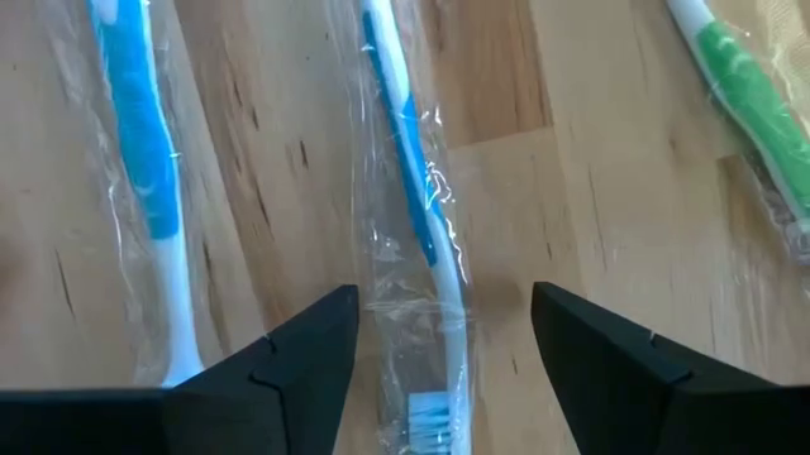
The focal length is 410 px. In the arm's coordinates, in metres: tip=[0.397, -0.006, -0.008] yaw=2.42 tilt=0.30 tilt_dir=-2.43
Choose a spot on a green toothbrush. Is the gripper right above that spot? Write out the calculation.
Green toothbrush: at (743, 89)
Where the gripper would land: (452, 296)
Offset right in the image ≈ 0.071 m
Offset up in the image ≈ 0.053 m
Image right, in the arm's axes = (cos(yaw), sin(yaw)) = (cos(2.42), sin(2.42)) = (-0.751, 0.661)
Image up, in the arm's axes = (-sin(yaw), cos(yaw)) = (-0.661, -0.751)
Move = offset right × image right + offset up × image up = 0.071 × (-0.751, 0.661) + 0.053 × (-0.661, -0.751) = (-0.088, 0.007) m
Target = tip + move = (0.397, -0.006) + (-0.088, 0.007) = (0.309, 0.001) m
Length of the move = √((-0.088)² + 0.007²) = 0.088 m
Lined up (within 0.02 m)? 0.088 ≥ 0.02, so no
